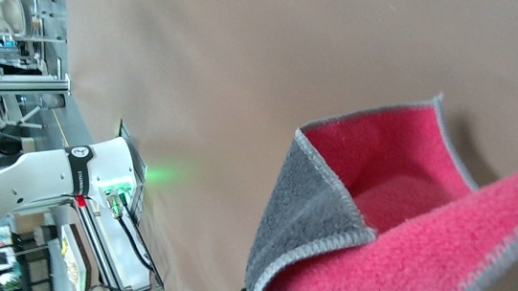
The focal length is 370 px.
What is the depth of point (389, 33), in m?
0.34
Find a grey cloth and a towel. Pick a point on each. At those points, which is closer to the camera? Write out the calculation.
Grey cloth: pixel (312, 217), depth ~ 14.7 cm
Towel: pixel (375, 169), depth ~ 23.4 cm
Comparison: 14.7 < 23.4
Closer: grey cloth
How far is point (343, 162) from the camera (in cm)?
21.6
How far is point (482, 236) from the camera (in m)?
0.12
